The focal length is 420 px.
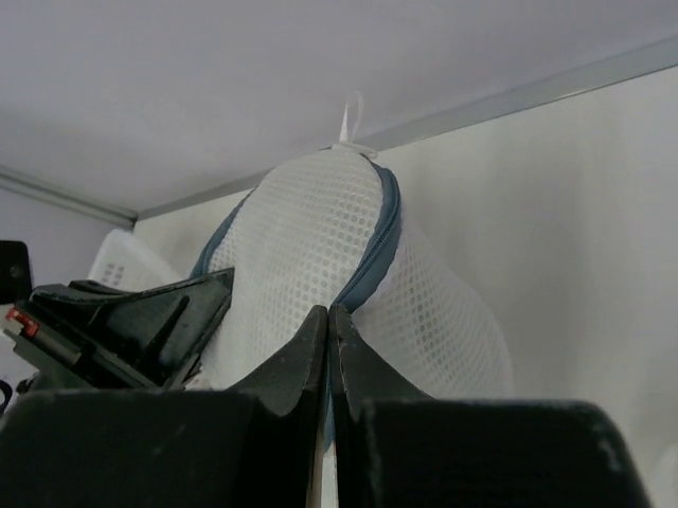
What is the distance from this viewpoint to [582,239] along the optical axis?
264 millimetres

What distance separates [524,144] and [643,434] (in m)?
0.202

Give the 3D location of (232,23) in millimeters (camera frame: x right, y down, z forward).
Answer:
(-81, -178, 313)

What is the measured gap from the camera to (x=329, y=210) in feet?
0.602

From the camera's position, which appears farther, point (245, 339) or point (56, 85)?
point (56, 85)

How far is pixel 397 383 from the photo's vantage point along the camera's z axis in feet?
0.267

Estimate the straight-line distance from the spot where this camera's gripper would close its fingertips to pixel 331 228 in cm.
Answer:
4.3

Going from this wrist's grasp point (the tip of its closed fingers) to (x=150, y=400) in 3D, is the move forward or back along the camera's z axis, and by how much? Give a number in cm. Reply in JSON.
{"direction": "back", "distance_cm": 11.5}

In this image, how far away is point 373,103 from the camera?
0.387m

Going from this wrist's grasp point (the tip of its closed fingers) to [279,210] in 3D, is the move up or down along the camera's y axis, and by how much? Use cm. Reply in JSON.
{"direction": "up", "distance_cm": 4.5}

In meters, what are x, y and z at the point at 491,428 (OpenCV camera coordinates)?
(0.012, 0.013, 0.032)

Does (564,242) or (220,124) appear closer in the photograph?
(564,242)

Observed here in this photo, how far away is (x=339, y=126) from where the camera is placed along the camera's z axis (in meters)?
0.431

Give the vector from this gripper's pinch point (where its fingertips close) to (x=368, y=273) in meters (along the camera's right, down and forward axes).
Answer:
(0.014, -0.014, 0.003)

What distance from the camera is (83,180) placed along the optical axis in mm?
679

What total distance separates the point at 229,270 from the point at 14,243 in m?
0.152

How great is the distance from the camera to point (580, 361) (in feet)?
0.808

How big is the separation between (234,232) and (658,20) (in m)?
0.302

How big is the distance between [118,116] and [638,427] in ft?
1.768

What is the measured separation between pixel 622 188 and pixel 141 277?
0.546m

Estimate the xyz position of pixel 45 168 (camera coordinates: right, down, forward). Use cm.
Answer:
(-46.5, -14.0, 64.9)

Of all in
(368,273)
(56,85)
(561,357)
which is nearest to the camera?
(368,273)

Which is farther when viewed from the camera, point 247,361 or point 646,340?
point 646,340

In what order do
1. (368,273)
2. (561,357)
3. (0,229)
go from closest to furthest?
(368,273) < (561,357) < (0,229)

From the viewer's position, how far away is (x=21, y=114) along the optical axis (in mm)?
487

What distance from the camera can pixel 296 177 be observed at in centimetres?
21.8

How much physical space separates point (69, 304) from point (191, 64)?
0.764 ft
